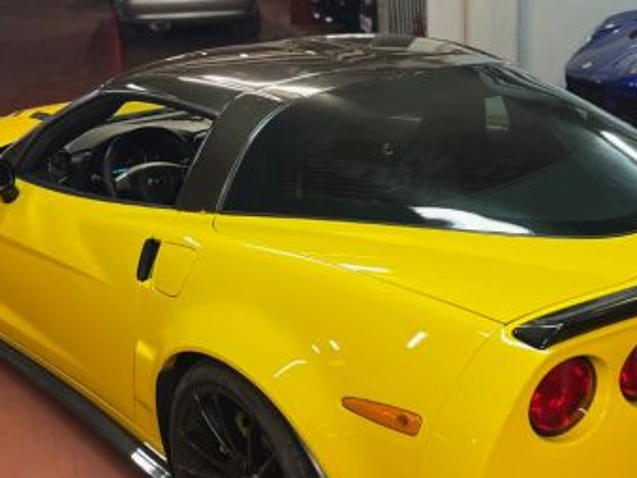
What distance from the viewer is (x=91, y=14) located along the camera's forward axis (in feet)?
53.1

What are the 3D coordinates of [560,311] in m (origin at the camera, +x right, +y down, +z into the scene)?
(0.44, 0.13, 1.83)

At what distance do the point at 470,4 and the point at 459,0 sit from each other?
13 centimetres

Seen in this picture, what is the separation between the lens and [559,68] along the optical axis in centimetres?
844

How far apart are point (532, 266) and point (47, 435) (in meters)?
1.95

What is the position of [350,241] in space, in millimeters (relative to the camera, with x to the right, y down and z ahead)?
(71, 6, 2217)

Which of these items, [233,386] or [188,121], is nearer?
[233,386]

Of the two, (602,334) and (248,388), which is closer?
(602,334)

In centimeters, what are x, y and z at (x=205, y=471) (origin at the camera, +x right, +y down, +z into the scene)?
(-27, 57, 252)

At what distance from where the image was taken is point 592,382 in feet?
6.02

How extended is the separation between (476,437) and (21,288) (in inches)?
77.4

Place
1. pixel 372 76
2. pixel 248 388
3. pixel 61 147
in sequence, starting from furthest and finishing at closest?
pixel 61 147 > pixel 372 76 > pixel 248 388

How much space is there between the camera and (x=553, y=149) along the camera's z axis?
101 inches

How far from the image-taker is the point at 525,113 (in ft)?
8.86

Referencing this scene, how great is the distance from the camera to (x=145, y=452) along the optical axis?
9.32 feet

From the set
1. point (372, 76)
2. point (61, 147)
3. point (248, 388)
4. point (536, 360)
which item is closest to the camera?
point (536, 360)

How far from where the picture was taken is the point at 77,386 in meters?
3.16

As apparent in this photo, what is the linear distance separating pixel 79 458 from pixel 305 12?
11.5m

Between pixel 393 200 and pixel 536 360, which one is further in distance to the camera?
pixel 393 200

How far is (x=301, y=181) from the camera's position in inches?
96.0

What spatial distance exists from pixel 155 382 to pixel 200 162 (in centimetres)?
57

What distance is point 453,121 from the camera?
2.59 metres

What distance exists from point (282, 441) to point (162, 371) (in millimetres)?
518
